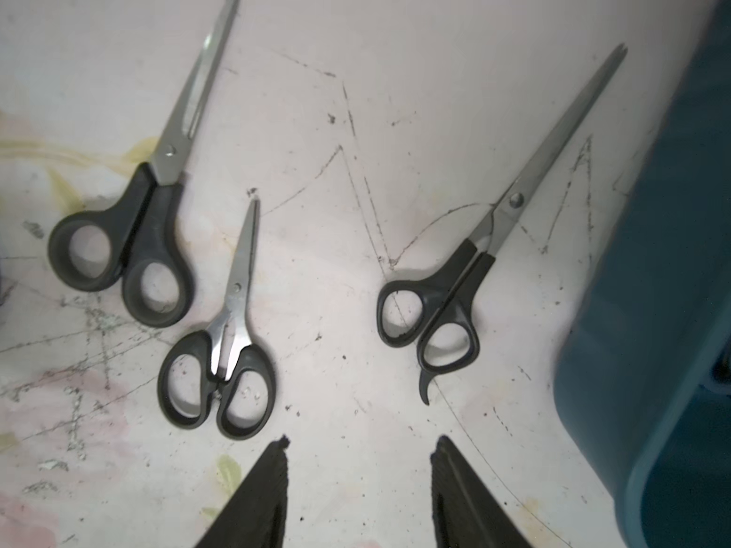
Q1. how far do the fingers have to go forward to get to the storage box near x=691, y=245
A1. 0.034 meters.

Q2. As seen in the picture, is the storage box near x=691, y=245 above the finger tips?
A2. Yes.

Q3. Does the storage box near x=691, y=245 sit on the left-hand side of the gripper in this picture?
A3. No.

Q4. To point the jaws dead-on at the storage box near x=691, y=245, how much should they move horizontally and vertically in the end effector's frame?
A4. Right: 0.107 meters; up: 0.051 meters.

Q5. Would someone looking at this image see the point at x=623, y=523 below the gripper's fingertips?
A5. Yes.

